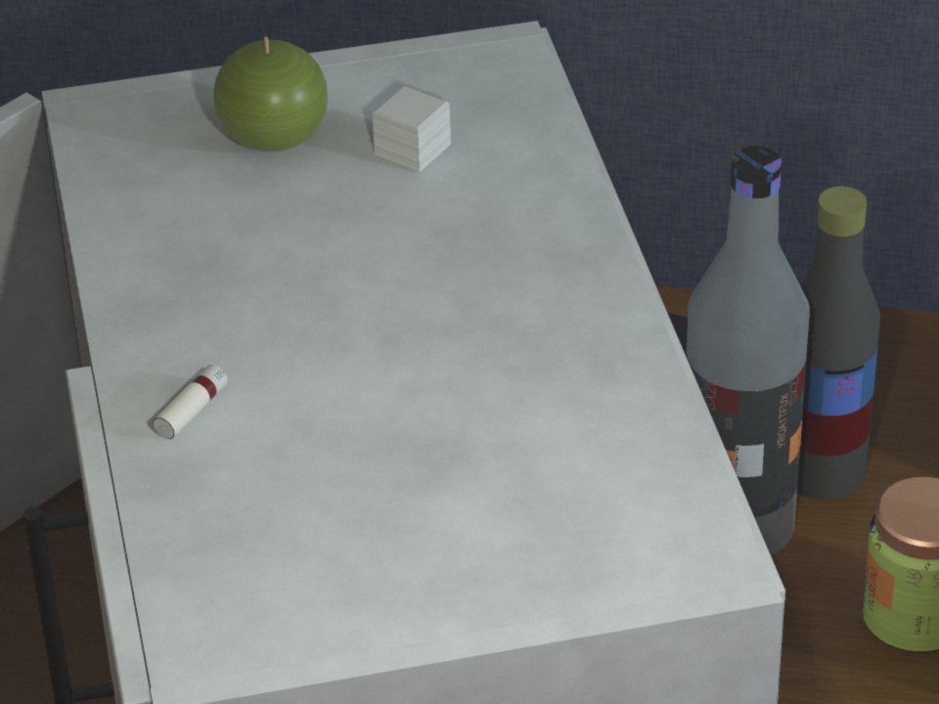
Question: Using depth, how far is the battery located at (190, 401) from the spot at (31, 498)?
A. 0.27 m
B. 0.43 m
Answer: B

Question: Using depth, how far is the spot at (86, 401) from the bottle located at (754, 346)?
A. 0.79 m
B. 0.44 m
Answer: B

Question: Using depth, how far is the spot at (679, 330) from the cube located at (412, 128)?
A. 0.27 m
B. 0.69 m
C. 1.09 m
D. 0.43 m
Answer: D

Question: Using depth, how far is the spot at (814, 212) from the spot at (352, 503)?
A. 0.24 m
B. 2.16 m
C. 1.04 m
D. 0.50 m
Answer: C

Question: Using depth, how far is the spot at (580, 255) from the spot at (850, 450)?
A. 0.72 m
B. 1.49 m
C. 0.17 m
D. 0.35 m
Answer: D

